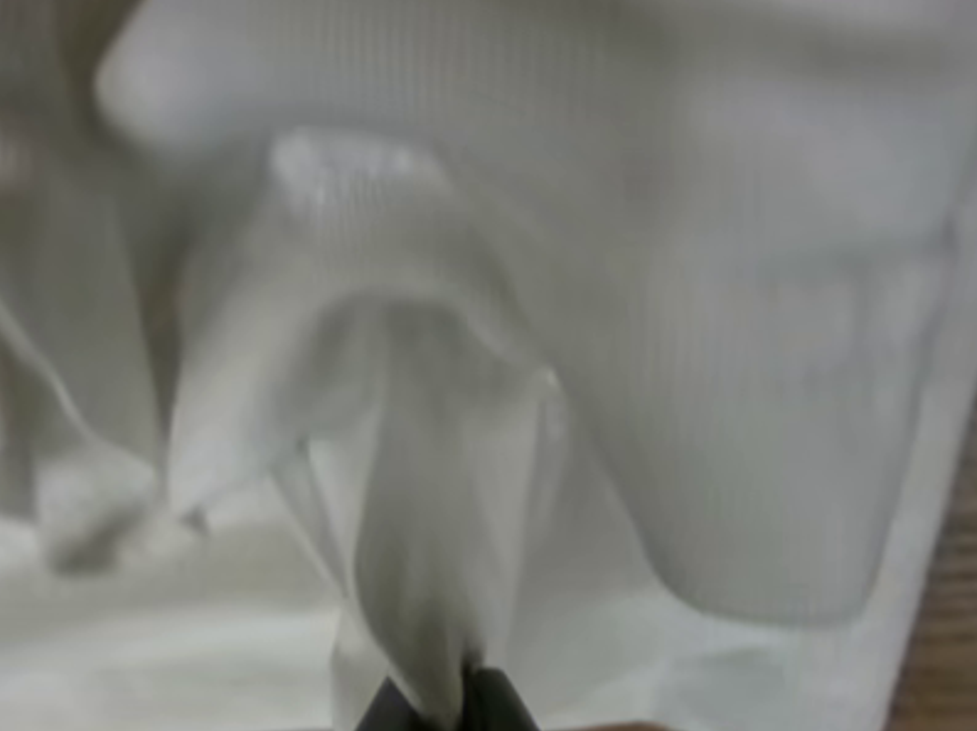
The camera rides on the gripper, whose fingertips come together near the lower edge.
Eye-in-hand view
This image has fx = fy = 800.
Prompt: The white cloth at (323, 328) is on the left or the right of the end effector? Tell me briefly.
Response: Left, that's it.

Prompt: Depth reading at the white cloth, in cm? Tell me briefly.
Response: That's 11.4 cm.

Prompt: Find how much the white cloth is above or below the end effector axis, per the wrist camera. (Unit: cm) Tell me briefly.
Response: It's 3.4 cm up.

